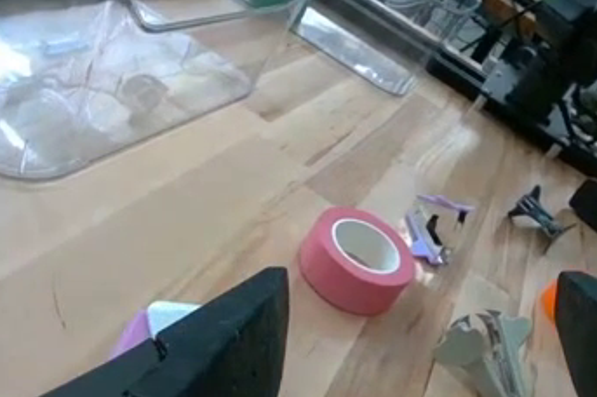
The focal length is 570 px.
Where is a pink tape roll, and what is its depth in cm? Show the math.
Location: (357, 260)
Edge pixels: (313, 227), (397, 296)
Apparent size = sqrt((397 - 313)**2 + (296 - 227)**2) = 109 px
Physical size ~ 6.0 cm
Distance = focal length * physical size / apparent size = 570 * 6.0 / 109 = 31.4 cm
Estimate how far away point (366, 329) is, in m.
0.305
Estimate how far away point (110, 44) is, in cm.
26.9
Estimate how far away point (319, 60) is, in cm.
57.2
